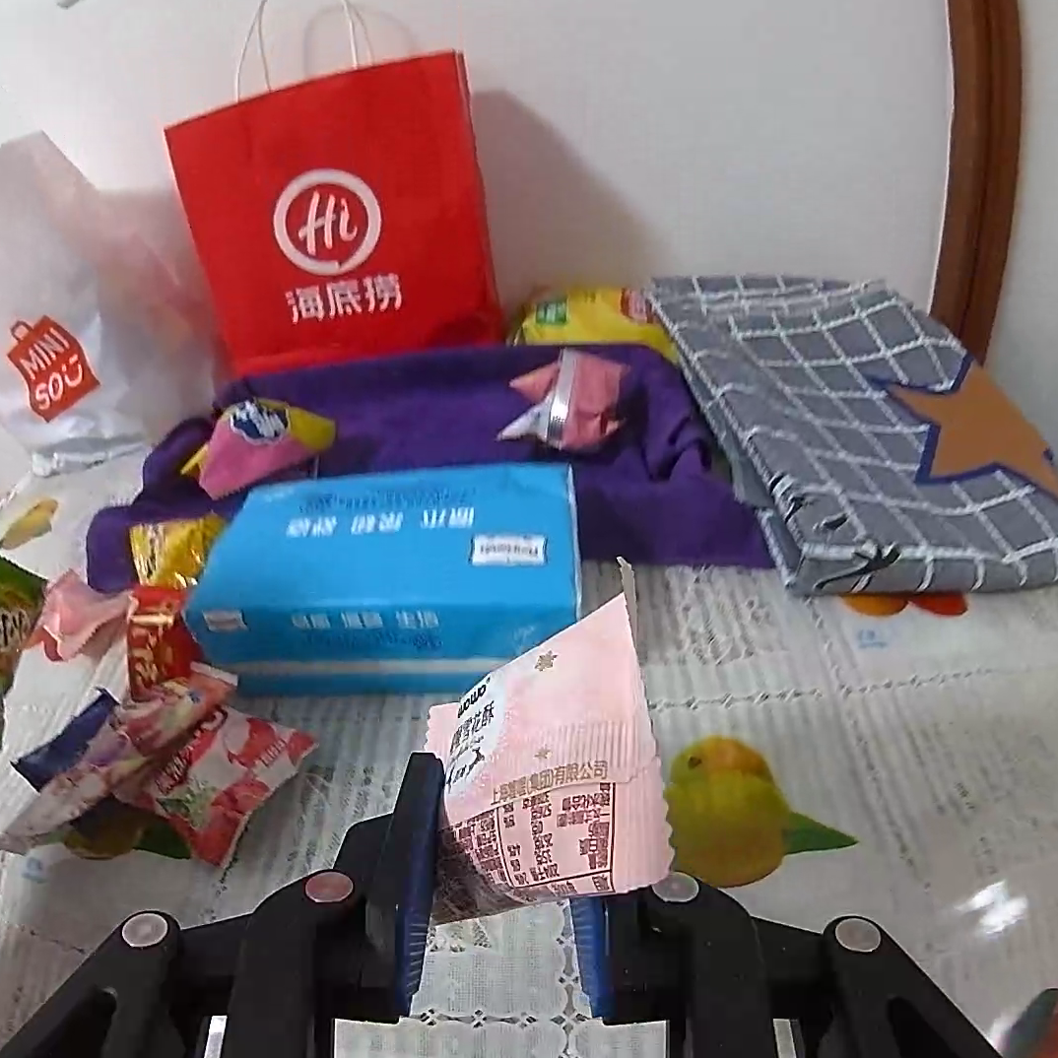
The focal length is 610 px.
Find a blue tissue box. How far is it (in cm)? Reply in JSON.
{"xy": [399, 580], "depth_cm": 21.4}
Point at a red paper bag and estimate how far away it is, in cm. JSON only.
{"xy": [333, 198], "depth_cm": 34.6}
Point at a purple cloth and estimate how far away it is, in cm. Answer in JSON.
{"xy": [650, 499], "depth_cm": 27.6}
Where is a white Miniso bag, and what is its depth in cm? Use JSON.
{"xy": [87, 349], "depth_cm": 37.9}
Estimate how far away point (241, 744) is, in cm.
21.1
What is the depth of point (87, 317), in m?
0.359
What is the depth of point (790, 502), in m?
0.253
